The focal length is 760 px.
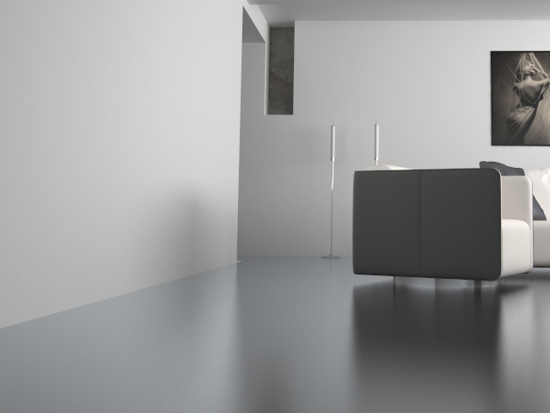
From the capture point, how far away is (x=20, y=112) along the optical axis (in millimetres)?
2593

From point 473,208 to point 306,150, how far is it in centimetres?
397

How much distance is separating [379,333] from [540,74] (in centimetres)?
602

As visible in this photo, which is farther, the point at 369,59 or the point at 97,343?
the point at 369,59

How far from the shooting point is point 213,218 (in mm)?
5634

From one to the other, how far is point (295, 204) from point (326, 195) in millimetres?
337

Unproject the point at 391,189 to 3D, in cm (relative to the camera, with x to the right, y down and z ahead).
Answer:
(68, -10, 436)

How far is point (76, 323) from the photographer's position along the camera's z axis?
266 centimetres

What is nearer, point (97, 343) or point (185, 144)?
point (97, 343)

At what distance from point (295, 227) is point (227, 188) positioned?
1952 millimetres

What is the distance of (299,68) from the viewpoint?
7979 mm

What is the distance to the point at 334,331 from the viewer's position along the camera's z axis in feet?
8.07

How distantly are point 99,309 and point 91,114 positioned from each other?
0.80 m

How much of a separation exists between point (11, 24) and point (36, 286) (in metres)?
0.91

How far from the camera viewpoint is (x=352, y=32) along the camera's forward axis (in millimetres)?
7909

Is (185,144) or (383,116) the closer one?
(185,144)

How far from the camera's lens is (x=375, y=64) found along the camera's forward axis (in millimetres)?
7874

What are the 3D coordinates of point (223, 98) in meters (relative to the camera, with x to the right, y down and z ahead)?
(-0.40, -0.84, 5.91)

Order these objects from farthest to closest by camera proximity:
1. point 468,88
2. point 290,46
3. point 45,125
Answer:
point 290,46, point 468,88, point 45,125

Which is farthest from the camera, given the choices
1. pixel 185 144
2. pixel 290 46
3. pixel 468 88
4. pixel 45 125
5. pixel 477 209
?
pixel 290 46

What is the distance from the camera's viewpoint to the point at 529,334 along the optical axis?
241 centimetres

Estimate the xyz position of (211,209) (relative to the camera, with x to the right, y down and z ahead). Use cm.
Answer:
(-46, 2, 557)

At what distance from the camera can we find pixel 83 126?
10.3 feet
